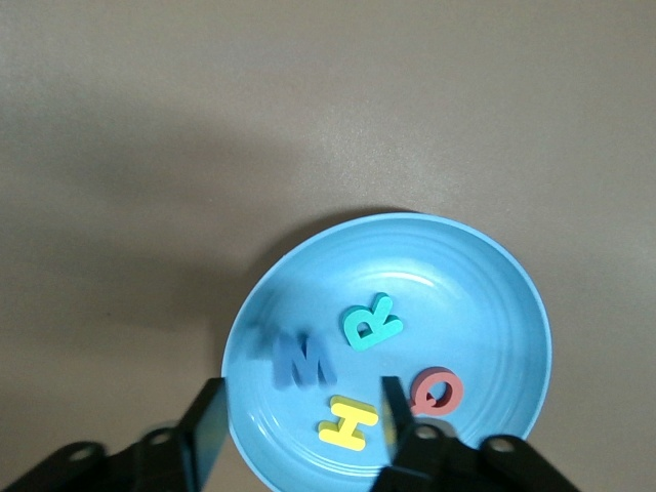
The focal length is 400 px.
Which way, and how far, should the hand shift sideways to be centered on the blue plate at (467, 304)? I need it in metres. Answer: 0.098m right
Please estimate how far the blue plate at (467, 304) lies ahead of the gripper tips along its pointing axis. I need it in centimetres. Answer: about 8.6cm
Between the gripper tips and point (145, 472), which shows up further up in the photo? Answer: the gripper tips
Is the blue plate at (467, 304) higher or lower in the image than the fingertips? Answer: higher
